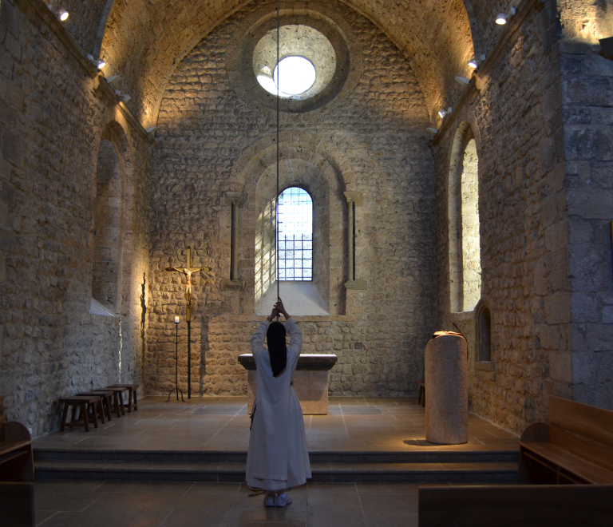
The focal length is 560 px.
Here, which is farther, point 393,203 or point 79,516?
point 393,203

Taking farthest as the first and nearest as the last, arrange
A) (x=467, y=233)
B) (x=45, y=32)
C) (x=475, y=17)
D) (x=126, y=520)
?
1. (x=467, y=233)
2. (x=475, y=17)
3. (x=45, y=32)
4. (x=126, y=520)

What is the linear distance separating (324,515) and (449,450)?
1941 mm

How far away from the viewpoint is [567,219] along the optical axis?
5762 millimetres

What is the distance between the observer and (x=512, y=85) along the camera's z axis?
730 centimetres

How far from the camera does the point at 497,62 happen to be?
7770mm

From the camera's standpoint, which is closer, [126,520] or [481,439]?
[126,520]

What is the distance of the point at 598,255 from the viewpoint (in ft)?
18.7

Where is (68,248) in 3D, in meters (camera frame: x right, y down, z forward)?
(-3.35, -0.21, 7.80)

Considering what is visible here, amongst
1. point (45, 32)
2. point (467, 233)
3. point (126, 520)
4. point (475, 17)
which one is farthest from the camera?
point (467, 233)

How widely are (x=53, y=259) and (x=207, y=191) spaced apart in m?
4.58

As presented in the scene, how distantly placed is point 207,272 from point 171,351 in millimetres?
1725

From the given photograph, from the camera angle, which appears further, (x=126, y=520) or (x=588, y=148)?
(x=588, y=148)

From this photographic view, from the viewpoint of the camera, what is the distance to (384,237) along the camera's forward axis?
11336 mm

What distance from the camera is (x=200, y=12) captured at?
1112 cm

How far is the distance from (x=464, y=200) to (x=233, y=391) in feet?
18.8

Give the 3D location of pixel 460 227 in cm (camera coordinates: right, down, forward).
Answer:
(282, -66, 1014)

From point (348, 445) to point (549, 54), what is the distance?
16.1 feet

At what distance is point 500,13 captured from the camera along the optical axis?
7.42 meters

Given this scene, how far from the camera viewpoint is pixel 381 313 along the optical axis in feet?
36.5

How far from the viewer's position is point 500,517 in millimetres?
2812

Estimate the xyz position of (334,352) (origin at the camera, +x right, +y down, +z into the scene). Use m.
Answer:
(0.56, 1.77, 11.06)

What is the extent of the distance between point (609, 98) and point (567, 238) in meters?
1.61
